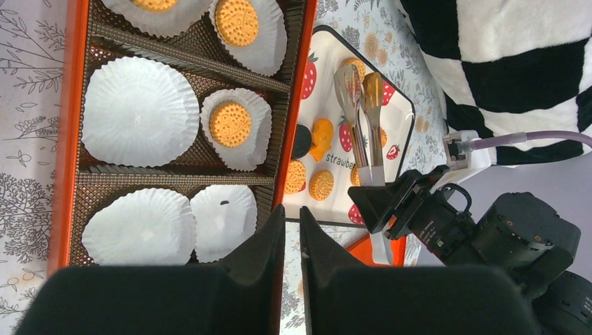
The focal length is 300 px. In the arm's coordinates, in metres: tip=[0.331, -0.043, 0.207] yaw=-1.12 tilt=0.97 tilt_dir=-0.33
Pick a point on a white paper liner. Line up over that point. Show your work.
White paper liner: pixel (138, 233)
Spot straight below the gripper: (153, 156)
Error right in the picture ≈ -0.017 m
Error up in the picture ≈ -0.075 m
Picture right, in the arm's axes = (cos(yaw), sin(yaw)) = (cos(-1.12), sin(-1.12)) = (0.436, -0.900)
Picture up, in the arm's axes = (-sin(yaw), cos(yaw)) = (0.900, 0.436)
Move = error right × picture right + error up × picture up = -0.017 × (0.436, -0.900) + (-0.075) × (0.900, 0.436) = (-0.075, -0.017) m
Goal = tip + move = (0.331, -0.043) + (-0.075, -0.017) = (0.256, -0.060) m
Distance to move = √((-0.075)² + (-0.017)²) = 0.077 m
Already lined up (within 0.02 m)? 0.077 ≥ 0.02, so no
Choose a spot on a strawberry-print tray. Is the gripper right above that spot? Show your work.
Strawberry-print tray: pixel (334, 211)
Spot straight below the gripper: (153, 156)
Error right in the picture ≈ 0.288 m
Error up in the picture ≈ -0.139 m
Picture right, in the arm's axes = (cos(yaw), sin(yaw)) = (cos(-1.12), sin(-1.12)) = (0.436, -0.900)
Picture up, in the arm's axes = (-sin(yaw), cos(yaw)) = (0.900, 0.436)
Move = error right × picture right + error up × picture up = 0.288 × (0.436, -0.900) + (-0.139) × (0.900, 0.436) = (0.000, -0.320) m
Goal = tip + move = (0.331, -0.043) + (0.000, -0.320) = (0.331, -0.363) m
Distance to move = √(0.000² + (-0.320)²) = 0.320 m
Lined up (within 0.02 m)? 0.320 ≥ 0.02, so no
